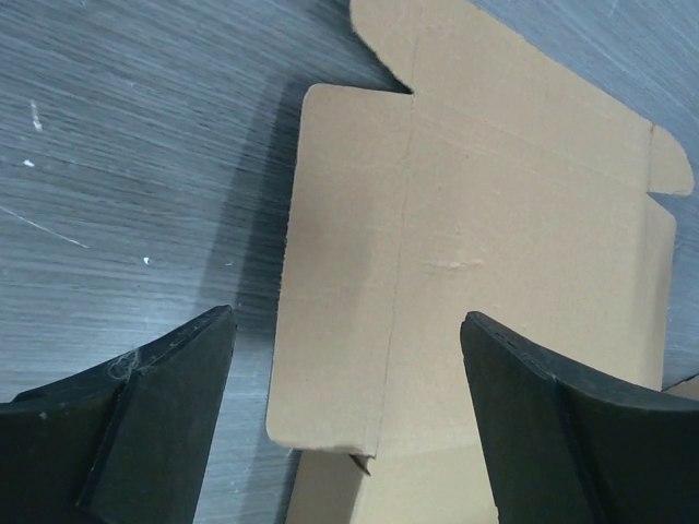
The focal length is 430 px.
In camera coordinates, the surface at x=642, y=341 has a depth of 34.4 cm.
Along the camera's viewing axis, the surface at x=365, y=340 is 19.9 cm out.
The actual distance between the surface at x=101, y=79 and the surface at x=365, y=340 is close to 15.2 cm.
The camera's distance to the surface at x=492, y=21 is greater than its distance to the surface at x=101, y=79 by 8.3 cm.
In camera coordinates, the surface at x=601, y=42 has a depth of 29.7 cm.
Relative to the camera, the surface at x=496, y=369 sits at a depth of 11.2 cm.
